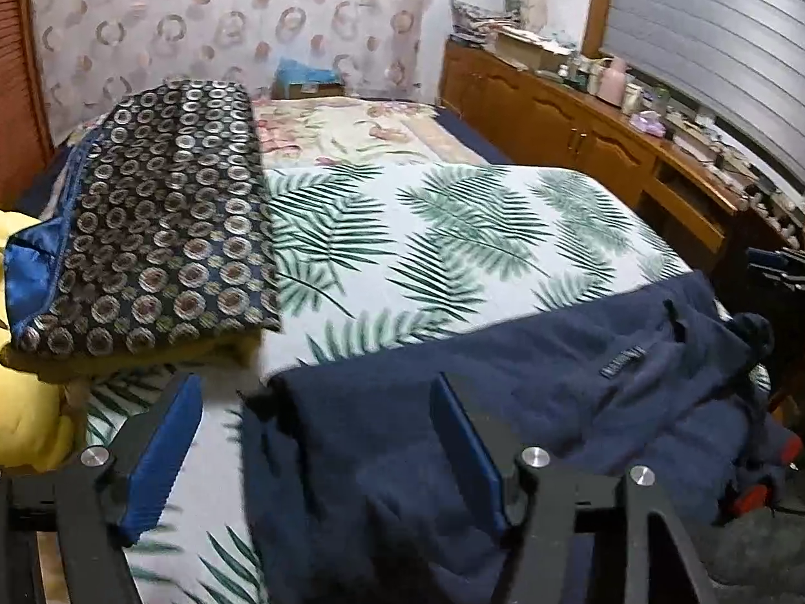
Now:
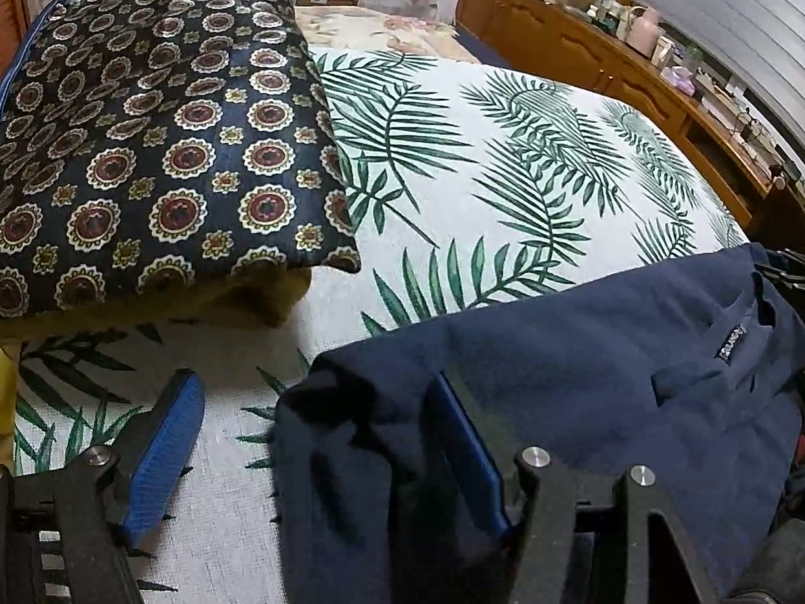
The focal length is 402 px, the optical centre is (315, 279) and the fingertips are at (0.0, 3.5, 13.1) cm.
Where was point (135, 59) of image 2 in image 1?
[157, 203]
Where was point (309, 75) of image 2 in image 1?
[262, 216]
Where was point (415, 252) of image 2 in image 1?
[337, 321]
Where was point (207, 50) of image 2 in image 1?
[200, 200]
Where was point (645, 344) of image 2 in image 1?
[517, 373]
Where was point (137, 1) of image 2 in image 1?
[152, 150]
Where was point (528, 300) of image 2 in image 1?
[413, 346]
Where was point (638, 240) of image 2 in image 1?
[539, 294]
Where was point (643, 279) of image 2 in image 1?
[523, 325]
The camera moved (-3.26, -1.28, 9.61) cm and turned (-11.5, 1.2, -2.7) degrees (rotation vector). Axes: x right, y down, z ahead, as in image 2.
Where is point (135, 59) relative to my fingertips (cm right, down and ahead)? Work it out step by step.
In image 1: (157, 203)
Lens distortion: too large to triangulate
Depth ~ 13.7 cm
Right of the camera ~ -7.5 cm
Down from the camera ~ -9.2 cm
Offset = (right, down, depth) - fingertips = (-7.5, -9.2, 13.7) - (0.0, 3.5, 13.1) = (-7.5, -12.7, 0.6) cm
Would the fingertips close on that exact spot? no
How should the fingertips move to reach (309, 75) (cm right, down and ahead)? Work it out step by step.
In image 1: (262, 216)
Lens distortion: significant, but it mostly cancels in the depth
With the camera's turn undone = (262, 216) rotated by (11.5, -1.2, 2.7) degrees = (255, 126)
Shift in x = 255 - 309 = -54 px
Pixels from centre = 255 - 315 = -60 px
Depth = (focal length * move right - pixels from centre * move ahead) / shift = (402 * (-3.26) - (-60) * 9.61) / (-54) = (-1310.52 - (-576.6)) / (-54) = -733.92 / (-54) = 13.6 cm
Right of the camera ~ -0.2 cm
Down from the camera ~ -7.6 cm
Offset = (right, down, depth) - fingertips = (-0.2, -7.6, 13.6) - (0.0, 3.5, 13.1) = (-0.2, -11.1, 0.5) cm
Would the fingertips close on that exact spot? no
